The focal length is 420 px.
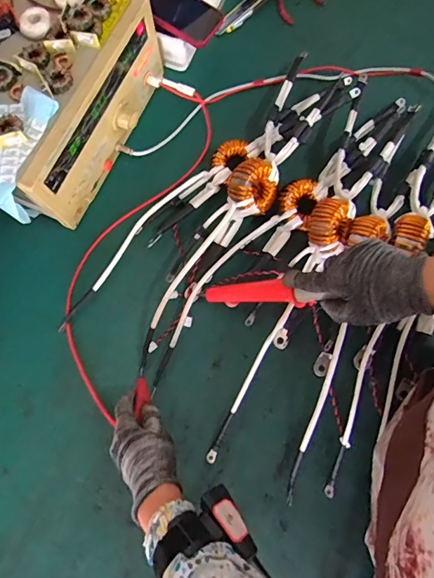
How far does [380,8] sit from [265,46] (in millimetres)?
235

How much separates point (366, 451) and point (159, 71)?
654mm

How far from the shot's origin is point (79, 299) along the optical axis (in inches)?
24.88

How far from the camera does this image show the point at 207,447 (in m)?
0.60

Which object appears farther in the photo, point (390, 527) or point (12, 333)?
point (12, 333)

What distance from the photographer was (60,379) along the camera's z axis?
0.64 m

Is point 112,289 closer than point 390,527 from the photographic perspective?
No

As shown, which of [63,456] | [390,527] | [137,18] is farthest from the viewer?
[63,456]

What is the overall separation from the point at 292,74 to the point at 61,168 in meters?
0.43

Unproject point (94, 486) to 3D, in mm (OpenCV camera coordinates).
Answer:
(-163, 258, 599)

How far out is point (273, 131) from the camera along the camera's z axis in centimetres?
62.7

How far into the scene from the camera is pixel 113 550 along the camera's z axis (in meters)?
0.58

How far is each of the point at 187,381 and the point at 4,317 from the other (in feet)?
0.98

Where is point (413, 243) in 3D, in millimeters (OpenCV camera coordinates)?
(263, -64, 565)

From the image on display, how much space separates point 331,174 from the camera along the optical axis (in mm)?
633

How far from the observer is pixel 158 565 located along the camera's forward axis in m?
0.40

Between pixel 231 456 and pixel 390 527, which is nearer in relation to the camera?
pixel 390 527

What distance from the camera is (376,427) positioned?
601 mm

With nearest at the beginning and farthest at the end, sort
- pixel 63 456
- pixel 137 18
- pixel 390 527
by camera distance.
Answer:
pixel 390 527, pixel 137 18, pixel 63 456

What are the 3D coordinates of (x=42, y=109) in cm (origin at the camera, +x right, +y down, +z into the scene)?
(-21.9, -22.6, 50.2)

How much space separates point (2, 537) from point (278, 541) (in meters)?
0.36

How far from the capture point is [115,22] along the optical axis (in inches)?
20.95

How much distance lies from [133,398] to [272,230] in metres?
0.31
